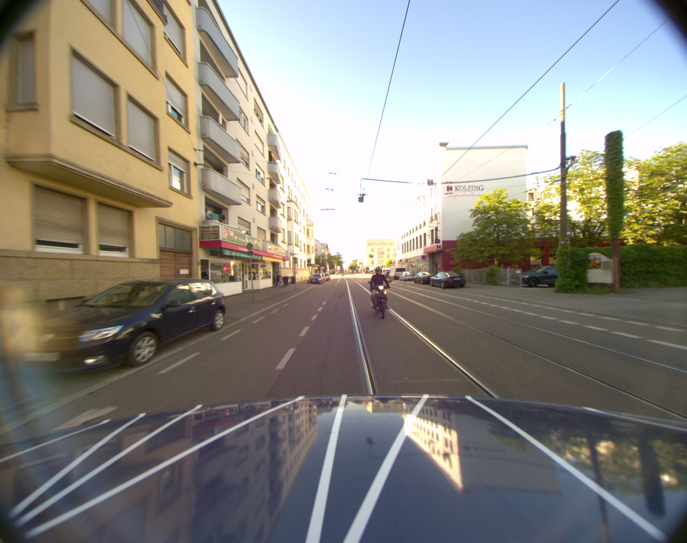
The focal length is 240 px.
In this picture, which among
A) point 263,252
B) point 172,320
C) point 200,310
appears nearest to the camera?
point 172,320

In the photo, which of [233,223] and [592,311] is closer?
[592,311]

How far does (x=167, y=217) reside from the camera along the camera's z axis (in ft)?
33.3

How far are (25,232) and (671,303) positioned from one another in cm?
2066

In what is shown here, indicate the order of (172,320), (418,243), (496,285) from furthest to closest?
(418,243) → (496,285) → (172,320)

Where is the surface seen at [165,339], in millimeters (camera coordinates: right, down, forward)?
(-3618, 1320, 4868)

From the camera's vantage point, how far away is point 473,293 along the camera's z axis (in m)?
16.7

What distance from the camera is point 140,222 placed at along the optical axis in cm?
880

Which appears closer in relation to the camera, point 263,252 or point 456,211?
point 263,252

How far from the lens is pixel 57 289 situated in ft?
20.3

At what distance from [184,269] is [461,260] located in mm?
26510

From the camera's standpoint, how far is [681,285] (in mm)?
13004

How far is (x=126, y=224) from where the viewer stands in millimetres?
8341

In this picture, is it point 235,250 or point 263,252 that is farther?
point 263,252

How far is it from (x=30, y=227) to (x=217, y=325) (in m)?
4.78

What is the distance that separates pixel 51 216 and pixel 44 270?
146 cm

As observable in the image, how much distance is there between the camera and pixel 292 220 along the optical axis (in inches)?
1238

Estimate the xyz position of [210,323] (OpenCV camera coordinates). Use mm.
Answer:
(-3640, 1323, 6555)

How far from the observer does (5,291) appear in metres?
5.24

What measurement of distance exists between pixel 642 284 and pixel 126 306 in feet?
74.3

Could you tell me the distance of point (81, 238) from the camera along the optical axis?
689 cm

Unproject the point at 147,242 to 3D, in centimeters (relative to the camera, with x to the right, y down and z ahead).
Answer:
(-744, -120, 908)

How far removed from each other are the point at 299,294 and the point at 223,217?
7.64 metres
